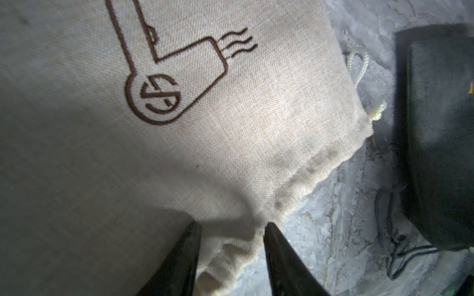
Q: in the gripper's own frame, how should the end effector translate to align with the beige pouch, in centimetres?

2.8 to the left and 6.2 up

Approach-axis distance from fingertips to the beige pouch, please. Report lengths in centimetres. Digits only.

1.9

